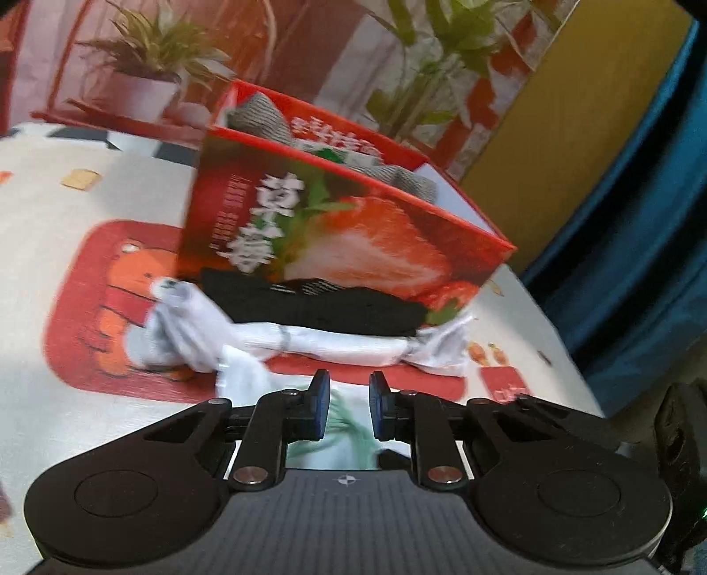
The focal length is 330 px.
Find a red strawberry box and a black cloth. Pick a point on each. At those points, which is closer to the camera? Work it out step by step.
Red strawberry box: pixel (273, 210), depth ~ 21.5 cm
Black cloth: pixel (317, 304), depth ~ 24.9 cm
Depths: 21.5 < 24.9
Closer to the camera: red strawberry box
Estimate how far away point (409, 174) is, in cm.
36.7
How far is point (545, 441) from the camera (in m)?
0.063
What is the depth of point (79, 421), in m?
0.128
